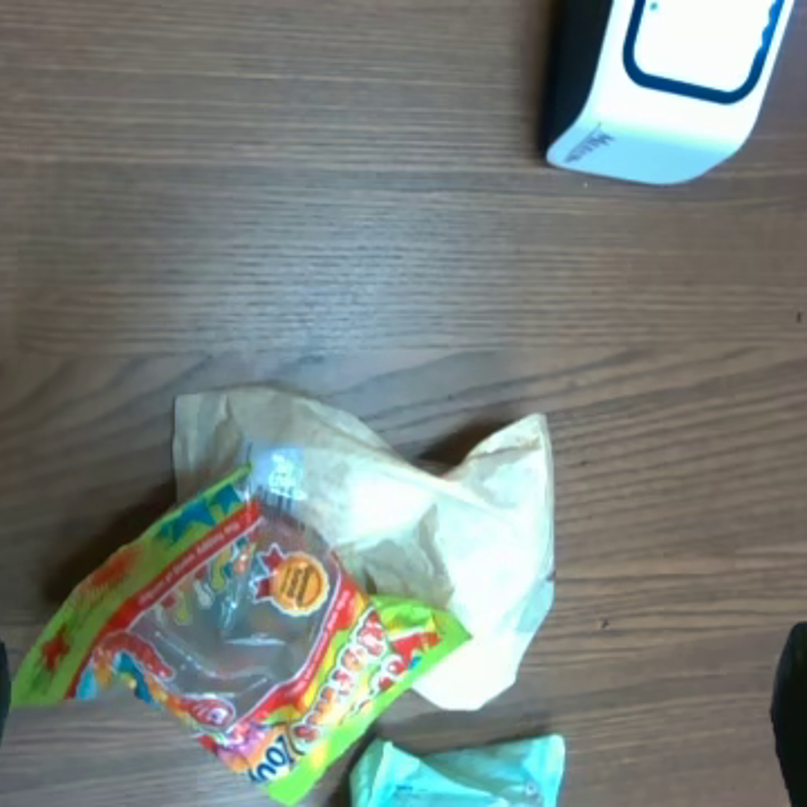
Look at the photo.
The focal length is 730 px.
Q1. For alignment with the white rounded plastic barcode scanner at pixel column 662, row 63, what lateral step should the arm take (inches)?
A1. That's 5.0 inches to the right.

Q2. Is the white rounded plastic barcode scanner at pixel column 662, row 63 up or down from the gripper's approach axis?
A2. Go up.

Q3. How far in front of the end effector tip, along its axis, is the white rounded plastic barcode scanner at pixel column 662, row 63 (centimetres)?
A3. 29.3 centimetres in the pointing direction.

